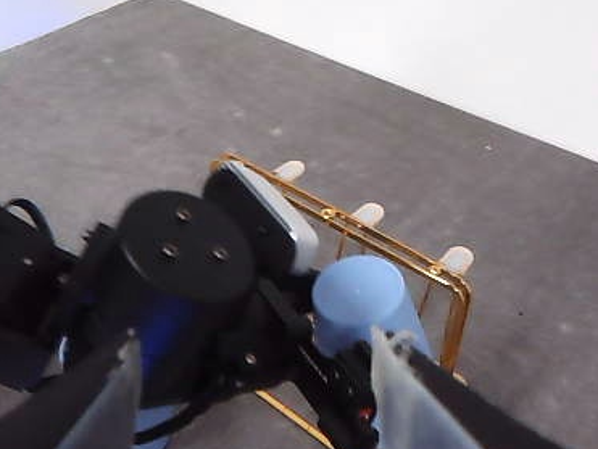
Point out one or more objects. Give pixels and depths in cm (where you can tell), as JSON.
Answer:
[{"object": "held cup", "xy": [360, 298], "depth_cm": 33.9}, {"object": "rack", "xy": [452, 295]}]

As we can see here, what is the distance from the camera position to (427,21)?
916 mm

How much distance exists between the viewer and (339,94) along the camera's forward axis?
38.01 inches

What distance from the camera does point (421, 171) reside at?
846 mm

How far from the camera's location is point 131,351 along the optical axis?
11.9 cm

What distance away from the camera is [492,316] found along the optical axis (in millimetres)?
686

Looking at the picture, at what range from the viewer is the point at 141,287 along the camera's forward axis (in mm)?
294

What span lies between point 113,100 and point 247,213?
61.8 cm

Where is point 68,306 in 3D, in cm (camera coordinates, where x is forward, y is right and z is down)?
(31.8, -10.2, 3.6)

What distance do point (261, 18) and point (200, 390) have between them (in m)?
0.816

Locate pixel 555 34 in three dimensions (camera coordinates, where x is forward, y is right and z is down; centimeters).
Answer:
(83.0, 28.8, -21.5)

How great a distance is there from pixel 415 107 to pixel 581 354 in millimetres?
409

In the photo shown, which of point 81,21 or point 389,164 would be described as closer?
point 389,164

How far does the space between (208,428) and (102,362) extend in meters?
0.493

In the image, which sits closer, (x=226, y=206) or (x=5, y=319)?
(x=5, y=319)

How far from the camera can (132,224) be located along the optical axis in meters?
0.305

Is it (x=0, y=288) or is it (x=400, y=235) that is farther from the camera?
(x=400, y=235)

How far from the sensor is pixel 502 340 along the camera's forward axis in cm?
66.5
